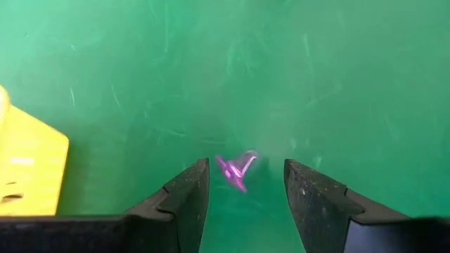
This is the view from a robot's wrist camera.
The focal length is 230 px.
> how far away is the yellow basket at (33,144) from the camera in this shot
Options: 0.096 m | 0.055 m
0.096 m
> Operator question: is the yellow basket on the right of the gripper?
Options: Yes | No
No
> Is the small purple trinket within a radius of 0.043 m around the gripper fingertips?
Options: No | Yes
Yes
